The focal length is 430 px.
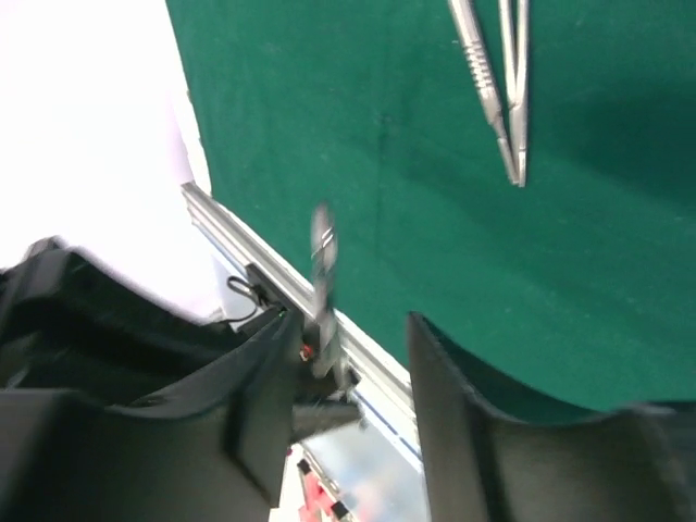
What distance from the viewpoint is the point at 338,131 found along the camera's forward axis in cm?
28.7

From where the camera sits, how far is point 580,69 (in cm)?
15.7

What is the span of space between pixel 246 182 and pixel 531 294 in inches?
12.89

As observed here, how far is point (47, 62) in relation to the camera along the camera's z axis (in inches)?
17.94

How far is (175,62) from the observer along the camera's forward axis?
456 millimetres

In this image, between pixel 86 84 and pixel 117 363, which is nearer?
pixel 117 363

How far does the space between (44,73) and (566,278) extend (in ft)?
1.814

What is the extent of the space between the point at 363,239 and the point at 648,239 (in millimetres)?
195

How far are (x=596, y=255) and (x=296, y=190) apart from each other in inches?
10.00

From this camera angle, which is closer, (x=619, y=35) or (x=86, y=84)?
(x=619, y=35)

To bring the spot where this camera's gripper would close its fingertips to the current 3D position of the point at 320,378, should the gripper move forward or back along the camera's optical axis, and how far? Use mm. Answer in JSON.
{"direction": "forward", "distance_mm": 20}

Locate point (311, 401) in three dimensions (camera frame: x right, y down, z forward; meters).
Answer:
(-0.017, 0.052, 0.166)

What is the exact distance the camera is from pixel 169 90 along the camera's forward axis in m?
0.517

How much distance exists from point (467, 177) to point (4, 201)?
0.553 metres

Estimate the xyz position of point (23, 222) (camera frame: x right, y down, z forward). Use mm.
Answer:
(-417, -57, 529)

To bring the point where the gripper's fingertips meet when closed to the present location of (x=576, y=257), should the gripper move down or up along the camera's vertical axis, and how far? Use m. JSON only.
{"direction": "up", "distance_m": 0.023}

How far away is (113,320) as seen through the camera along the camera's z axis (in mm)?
135

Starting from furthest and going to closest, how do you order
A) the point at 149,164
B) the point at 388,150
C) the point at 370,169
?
the point at 149,164
the point at 370,169
the point at 388,150

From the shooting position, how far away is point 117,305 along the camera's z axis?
0.139 m

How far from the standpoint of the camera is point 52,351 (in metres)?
0.118

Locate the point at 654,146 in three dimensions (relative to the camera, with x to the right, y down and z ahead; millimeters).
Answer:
(106, -43, 150)

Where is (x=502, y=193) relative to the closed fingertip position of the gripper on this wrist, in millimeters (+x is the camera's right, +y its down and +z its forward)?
(73, -55, 60)

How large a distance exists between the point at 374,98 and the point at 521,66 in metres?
0.095

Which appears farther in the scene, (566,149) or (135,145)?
(135,145)

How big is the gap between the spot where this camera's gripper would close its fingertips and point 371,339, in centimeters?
25.8

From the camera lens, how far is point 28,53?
44.2cm

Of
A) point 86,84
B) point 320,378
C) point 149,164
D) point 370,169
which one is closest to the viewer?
point 320,378
